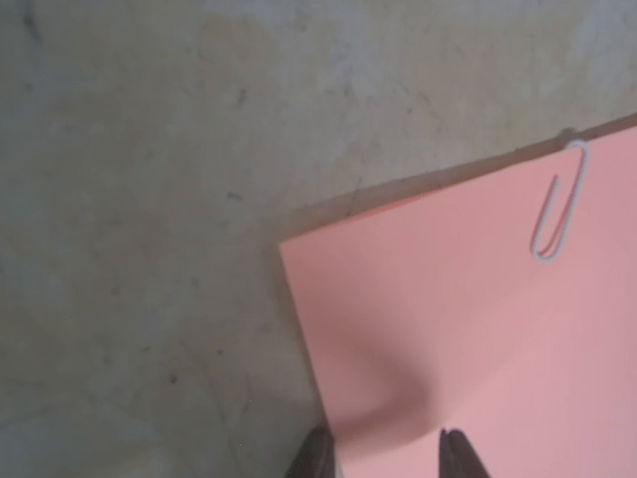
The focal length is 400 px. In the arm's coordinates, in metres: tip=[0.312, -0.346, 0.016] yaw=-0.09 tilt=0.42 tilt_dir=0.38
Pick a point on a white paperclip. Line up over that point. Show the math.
White paperclip: pixel (560, 199)
Going straight down, the gripper lands at: (374, 441)
Offset right in the image ≈ 0.047 m
Offset up in the image ≈ 0.051 m
Image right, in the arm's axes = (cos(yaw), sin(yaw)) = (cos(-0.09), sin(-0.09)) = (0.996, -0.090)
Image up, in the arm's axes = (-sin(yaw), cos(yaw)) = (0.090, 0.996)
Move = offset right × image right + offset up × image up = 0.047 × (0.996, -0.090) + 0.051 × (0.090, 0.996) = (0.051, 0.047) m
Target = tip + move = (0.312, -0.346) + (0.051, 0.047) = (0.363, -0.299) m
Distance to move = √(0.051² + 0.047²) = 0.069 m
Lined up to begin with (within 0.02 m)? 0.069 ≥ 0.02, so no
